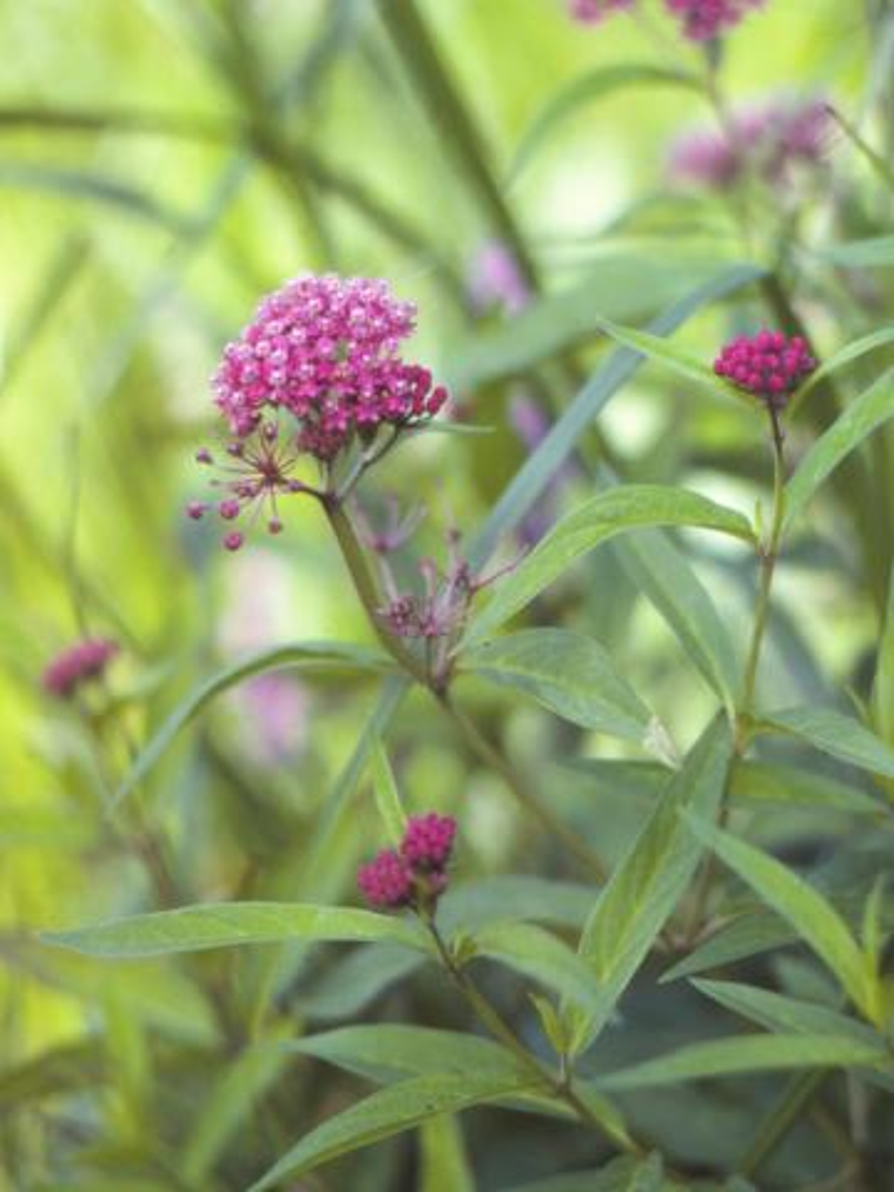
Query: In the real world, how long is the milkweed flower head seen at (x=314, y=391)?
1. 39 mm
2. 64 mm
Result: 2.
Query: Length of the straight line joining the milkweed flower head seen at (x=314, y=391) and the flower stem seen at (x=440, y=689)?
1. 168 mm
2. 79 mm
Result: 2.
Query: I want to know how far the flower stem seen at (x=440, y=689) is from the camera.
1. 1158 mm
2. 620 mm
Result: 2.
